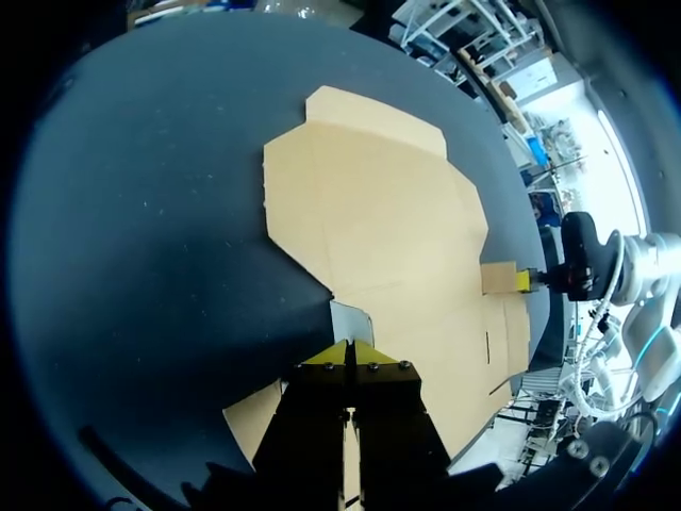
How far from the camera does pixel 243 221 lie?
120 mm

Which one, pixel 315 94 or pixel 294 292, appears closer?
pixel 294 292

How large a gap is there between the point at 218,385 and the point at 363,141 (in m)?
0.213

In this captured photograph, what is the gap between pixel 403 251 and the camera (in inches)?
6.95

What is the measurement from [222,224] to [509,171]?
603mm

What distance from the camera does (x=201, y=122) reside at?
0.111 m

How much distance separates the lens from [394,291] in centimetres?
16.5

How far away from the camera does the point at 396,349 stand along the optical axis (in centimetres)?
15.6

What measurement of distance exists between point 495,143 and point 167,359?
2.253 feet

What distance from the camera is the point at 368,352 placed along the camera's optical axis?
0.100 m

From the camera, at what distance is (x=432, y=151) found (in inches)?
9.22

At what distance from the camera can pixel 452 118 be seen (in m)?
0.307

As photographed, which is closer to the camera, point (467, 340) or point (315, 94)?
point (315, 94)

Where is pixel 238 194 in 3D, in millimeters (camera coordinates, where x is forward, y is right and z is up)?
(120, -68, 42)

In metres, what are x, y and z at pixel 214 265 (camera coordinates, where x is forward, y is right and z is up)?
(0.107, -0.074, -0.001)

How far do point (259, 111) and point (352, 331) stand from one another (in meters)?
0.176

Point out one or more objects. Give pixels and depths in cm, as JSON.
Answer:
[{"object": "box", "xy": [372, 213], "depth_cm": 16.8}]

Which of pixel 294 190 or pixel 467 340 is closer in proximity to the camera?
pixel 294 190
